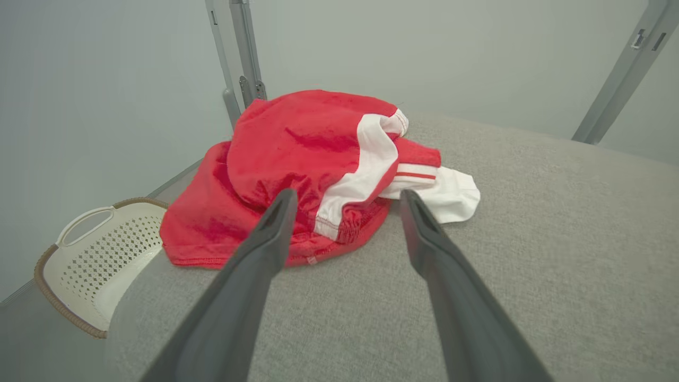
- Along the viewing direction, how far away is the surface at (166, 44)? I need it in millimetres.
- about 574 millimetres
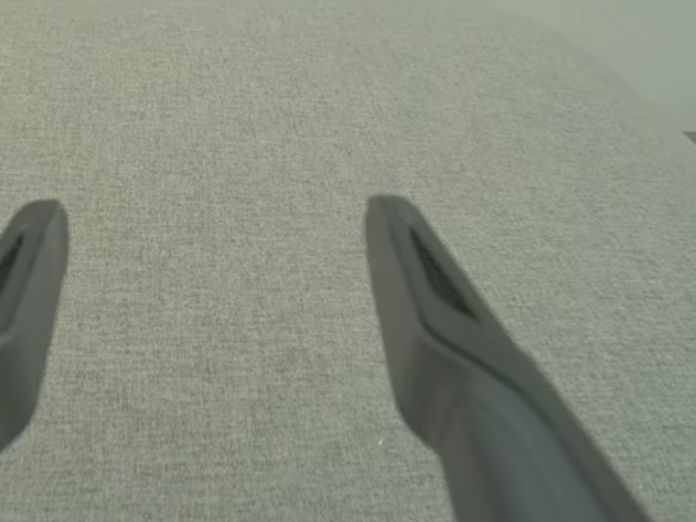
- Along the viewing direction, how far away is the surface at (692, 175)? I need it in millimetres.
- about 393 millimetres
